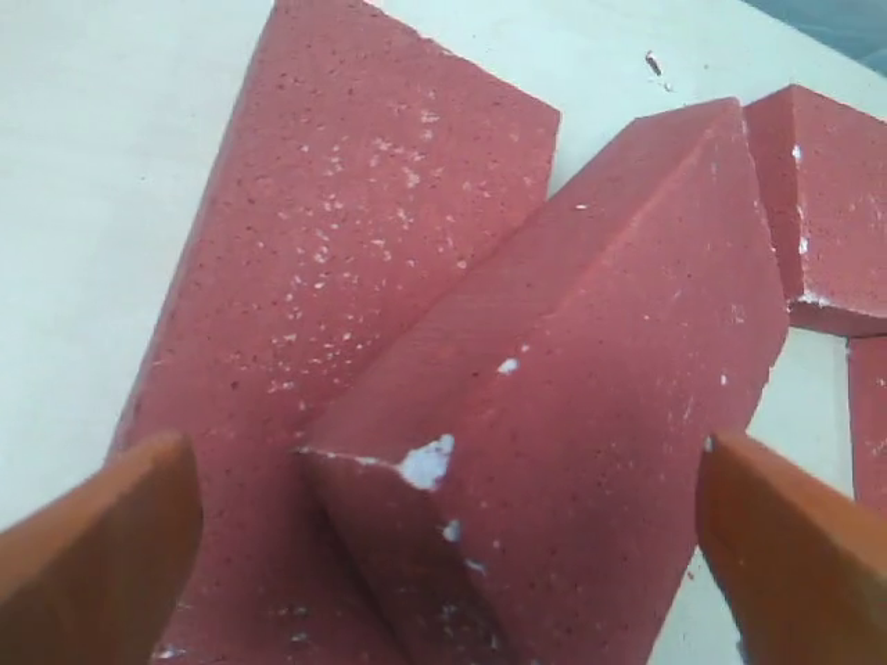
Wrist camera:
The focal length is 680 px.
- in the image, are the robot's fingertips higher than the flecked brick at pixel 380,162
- No.
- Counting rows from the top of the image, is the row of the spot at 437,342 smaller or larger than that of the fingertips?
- Smaller.
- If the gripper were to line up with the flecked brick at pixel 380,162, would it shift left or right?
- Left.
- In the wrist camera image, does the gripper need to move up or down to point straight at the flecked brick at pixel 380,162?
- Up.
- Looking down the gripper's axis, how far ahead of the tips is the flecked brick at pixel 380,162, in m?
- 0.144 m.
